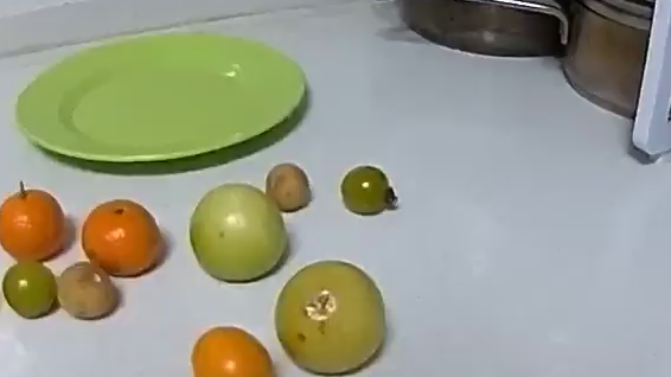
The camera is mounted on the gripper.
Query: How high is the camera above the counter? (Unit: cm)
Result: 24.2
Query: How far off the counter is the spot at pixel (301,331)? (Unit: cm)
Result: 3.1
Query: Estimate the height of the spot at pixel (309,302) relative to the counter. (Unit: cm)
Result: 4.1
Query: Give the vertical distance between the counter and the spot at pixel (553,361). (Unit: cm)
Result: 0.0
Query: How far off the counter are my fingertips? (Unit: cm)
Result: 14.4
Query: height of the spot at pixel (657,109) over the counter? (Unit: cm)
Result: 4.8
